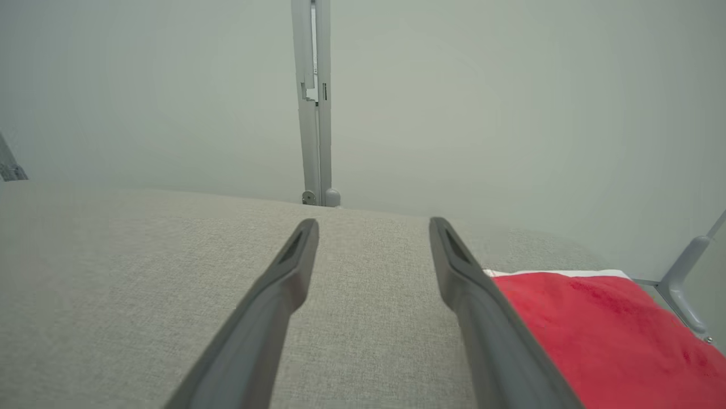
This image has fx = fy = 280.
The garment near [595, 324] sits 18.5 centimeters from the camera.
The grey metal post near [313, 102] has a depth from the camera of 64.5 centimeters.
Point [417, 141] sits 65.8 centimeters from the camera.
